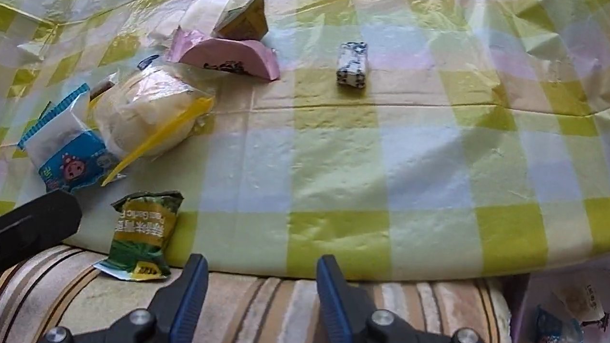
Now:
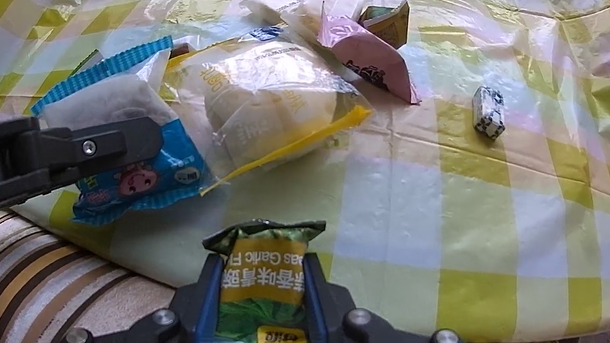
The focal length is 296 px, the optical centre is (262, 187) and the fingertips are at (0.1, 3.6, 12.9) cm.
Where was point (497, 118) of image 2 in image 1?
[355, 68]
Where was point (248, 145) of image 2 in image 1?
[124, 147]
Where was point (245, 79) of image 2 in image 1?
[122, 103]
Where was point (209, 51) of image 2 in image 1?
[119, 84]
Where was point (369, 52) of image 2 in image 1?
[216, 52]
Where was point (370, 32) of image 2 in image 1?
[213, 37]
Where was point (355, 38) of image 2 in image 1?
[198, 47]
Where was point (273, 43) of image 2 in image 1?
[148, 69]
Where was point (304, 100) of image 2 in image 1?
[151, 107]
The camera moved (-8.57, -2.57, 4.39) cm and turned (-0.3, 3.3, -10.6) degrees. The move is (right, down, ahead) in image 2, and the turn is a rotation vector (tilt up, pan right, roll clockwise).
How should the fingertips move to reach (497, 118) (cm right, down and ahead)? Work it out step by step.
In image 1: (355, 68)
Lens distortion: too large to triangulate
Depth ≈ 14.2 cm
Right of the camera ≈ 15.2 cm
Down from the camera ≈ -4.4 cm
Offset = (right, down, depth) − fingertips = (15.2, -4.4, 14.2) − (0.1, 3.6, 12.9) = (15.1, -8.0, 1.3) cm
Is that point where the fingertips would close? no
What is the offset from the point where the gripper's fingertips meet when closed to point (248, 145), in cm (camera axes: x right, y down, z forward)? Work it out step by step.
In image 1: (124, 147)
Lens distortion: too large to triangulate
Depth ≈ 12.5 cm
Right of the camera = (x − centre x) × depth / focal length = (248 − 262) × 12.5 / 296 = -0.6 cm
Down from the camera = (y − centre y) × depth / focal length = (145 − 187) × 12.5 / 296 = -1.8 cm
Offset = (right, down, depth) − fingertips = (-0.6, -1.8, 12.5) − (0.1, 3.6, 12.9) = (-0.7, -5.4, -0.4) cm
Is that point where the fingertips would close? no
